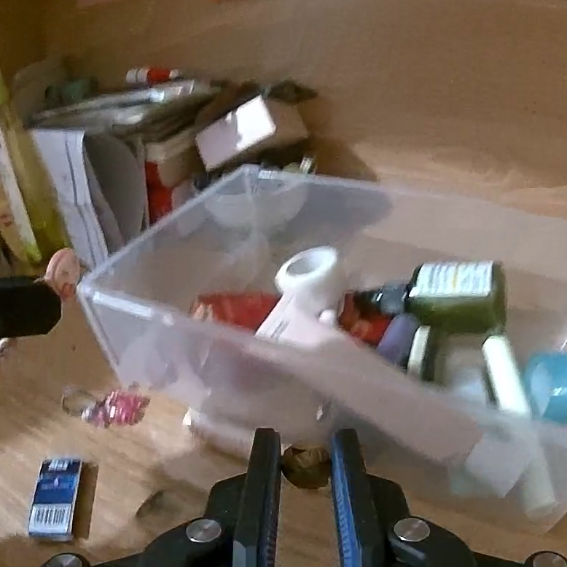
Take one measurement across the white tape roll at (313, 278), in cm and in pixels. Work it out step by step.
Actual size ≈ 3.9 cm
Edge pixels: (280, 292), (342, 272)
Size in pixels = √((342 − 280)² + (292 − 272)²) = 65 px
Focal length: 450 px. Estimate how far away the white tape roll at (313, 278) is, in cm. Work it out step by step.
Distance from the camera = focal length × actual size / size in pixels = 450 × 3.9 / 65 = 27.0 cm
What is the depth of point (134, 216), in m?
0.364
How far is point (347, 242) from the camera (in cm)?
31.3
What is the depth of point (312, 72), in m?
0.349
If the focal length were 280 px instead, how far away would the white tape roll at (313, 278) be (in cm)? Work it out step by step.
Distance from the camera = focal length × actual size / size in pixels = 280 × 3.9 / 65 = 16.8 cm
